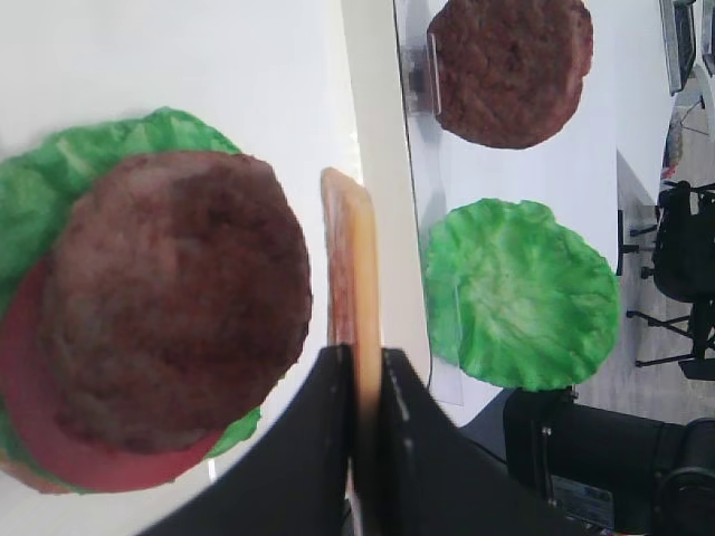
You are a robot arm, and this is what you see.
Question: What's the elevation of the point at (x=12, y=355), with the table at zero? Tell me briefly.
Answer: It's 2.9 cm up.

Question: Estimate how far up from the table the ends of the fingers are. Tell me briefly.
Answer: The tips are 10.7 cm up.

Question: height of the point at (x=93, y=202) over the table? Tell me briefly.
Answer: Its height is 4.2 cm.

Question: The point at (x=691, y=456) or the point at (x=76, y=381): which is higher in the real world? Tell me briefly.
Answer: The point at (x=691, y=456) is higher.

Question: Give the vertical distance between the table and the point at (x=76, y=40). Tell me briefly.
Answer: Its height is 0.0 cm.

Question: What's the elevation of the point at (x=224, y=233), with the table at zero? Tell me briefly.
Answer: It's 4.3 cm up.

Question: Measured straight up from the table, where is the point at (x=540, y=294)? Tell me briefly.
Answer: Its height is 6.5 cm.

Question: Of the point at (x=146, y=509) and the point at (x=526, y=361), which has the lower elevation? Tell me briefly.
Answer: The point at (x=146, y=509) is lower.

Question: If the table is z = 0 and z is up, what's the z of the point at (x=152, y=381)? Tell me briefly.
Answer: It's 4.3 cm up.

